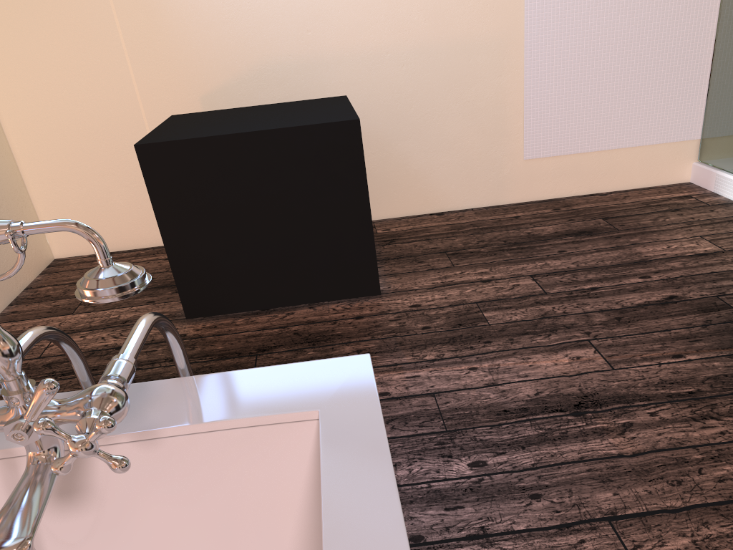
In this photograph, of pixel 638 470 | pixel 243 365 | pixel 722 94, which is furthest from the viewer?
pixel 722 94

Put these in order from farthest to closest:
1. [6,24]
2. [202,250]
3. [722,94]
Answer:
[722,94]
[6,24]
[202,250]

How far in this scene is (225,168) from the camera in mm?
2498

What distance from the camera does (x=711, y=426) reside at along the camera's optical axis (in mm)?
1797

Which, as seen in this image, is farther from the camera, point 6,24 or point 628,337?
point 6,24

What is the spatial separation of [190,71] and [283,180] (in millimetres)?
1256

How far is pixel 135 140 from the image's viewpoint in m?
3.49

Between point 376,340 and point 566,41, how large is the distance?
2149 millimetres

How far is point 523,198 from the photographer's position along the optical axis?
12.6 ft

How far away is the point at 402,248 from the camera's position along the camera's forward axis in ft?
11.0

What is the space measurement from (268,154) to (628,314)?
5.00ft

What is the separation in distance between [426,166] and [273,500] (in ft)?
9.88

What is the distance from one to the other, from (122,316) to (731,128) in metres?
3.33

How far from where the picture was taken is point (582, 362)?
2.17 m

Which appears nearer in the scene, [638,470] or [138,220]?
[638,470]

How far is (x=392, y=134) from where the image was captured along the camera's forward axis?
3607mm

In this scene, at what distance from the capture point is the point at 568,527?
1.53m

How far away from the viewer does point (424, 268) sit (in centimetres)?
305

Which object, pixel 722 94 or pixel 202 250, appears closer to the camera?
pixel 202 250

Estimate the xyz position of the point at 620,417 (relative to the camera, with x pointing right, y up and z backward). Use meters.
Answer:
(0.75, -0.35, -1.88)

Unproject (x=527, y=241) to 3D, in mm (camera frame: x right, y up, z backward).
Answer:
(826, 300, -3246)

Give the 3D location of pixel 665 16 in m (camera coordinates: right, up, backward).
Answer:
(1.63, 1.54, -3.46)

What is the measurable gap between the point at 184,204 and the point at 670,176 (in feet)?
9.61
